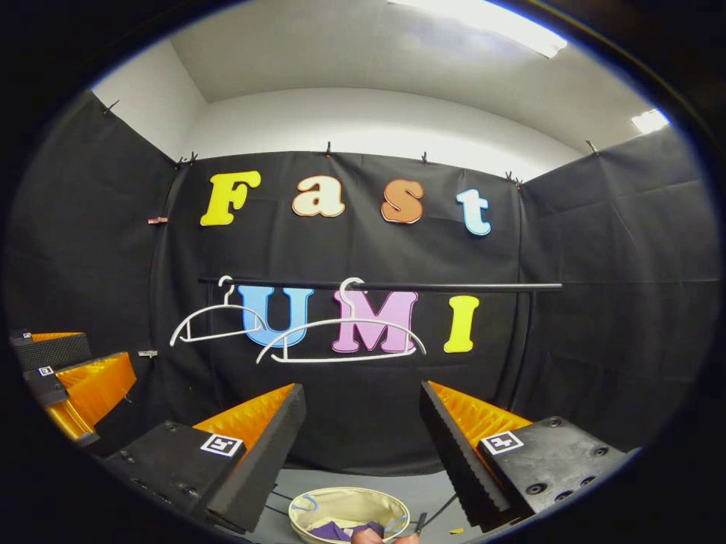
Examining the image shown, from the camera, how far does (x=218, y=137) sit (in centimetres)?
108.9

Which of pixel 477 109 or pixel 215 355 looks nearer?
pixel 215 355

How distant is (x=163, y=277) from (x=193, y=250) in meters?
0.21

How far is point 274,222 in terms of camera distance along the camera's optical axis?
95.2cm

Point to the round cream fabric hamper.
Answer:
(350, 505)

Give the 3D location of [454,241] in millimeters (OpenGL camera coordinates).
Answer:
(426, 163, -1061)

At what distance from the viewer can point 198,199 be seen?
2.899ft

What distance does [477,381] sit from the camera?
3.283 feet

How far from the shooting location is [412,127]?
1352 mm

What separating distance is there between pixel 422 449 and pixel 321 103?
2.51 m

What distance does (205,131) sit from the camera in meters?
1.06

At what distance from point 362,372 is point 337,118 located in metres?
1.67

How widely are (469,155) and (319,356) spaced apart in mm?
1509

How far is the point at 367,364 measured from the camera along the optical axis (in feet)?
3.05

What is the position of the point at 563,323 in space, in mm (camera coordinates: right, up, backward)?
(900, -256, -788)

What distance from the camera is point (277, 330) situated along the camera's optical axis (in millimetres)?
898

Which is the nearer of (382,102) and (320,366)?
(320,366)
